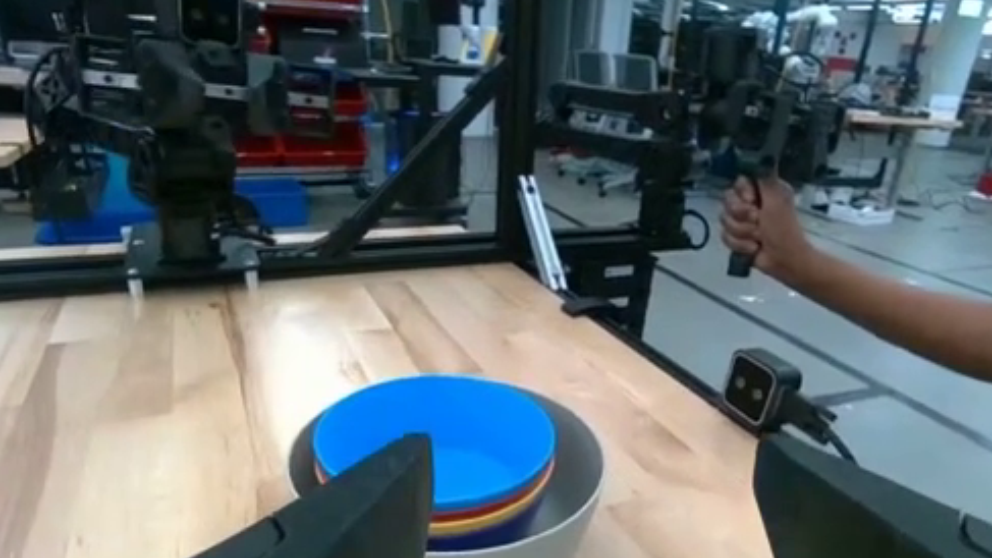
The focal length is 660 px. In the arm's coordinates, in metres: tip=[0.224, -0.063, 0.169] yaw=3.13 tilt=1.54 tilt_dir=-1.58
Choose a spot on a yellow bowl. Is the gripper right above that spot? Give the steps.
Yellow bowl: at (469, 526)
Where the gripper would land: below the image
Offset right in the image ≈ -0.035 m
Offset up in the image ≈ 0.141 m
Image right, in the arm's axes = (cos(yaw), sin(yaw)) = (cos(3.13), sin(3.13)) = (-1.000, 0.012)
Image up, in the arm's axes = (-sin(yaw), cos(yaw)) = (-0.012, -1.000)
Move = offset right · image right + offset up · image up = -0.035 · (-1.000, 0.012) + 0.141 · (-0.012, -1.000) = (0.033, -0.141) m
New position = tip + move = (0.224, -0.063) + (0.033, -0.141) = (0.257, -0.204) m
Distance to move = √(0.033² + (-0.141)²) = 0.145 m
Lined up (within 0.02 m)? 0.145 ≥ 0.02, so no
